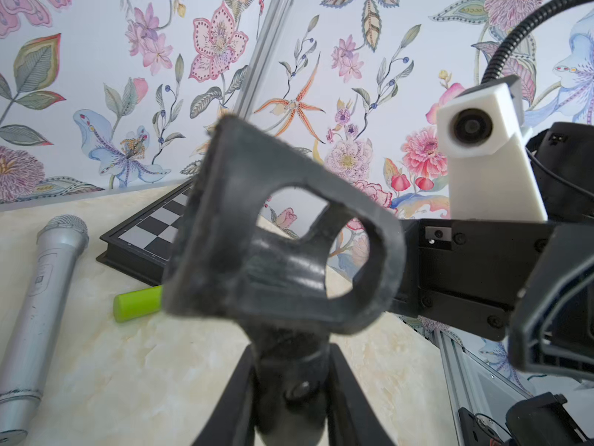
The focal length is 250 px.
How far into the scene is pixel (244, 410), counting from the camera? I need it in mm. 63 millimetres.
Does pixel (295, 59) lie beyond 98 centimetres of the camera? No.
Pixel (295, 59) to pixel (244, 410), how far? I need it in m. 0.726 metres.
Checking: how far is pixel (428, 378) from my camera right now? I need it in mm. 487 millimetres.
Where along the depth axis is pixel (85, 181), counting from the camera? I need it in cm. 44.9 centimetres.
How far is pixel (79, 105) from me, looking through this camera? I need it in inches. 14.8 inches.
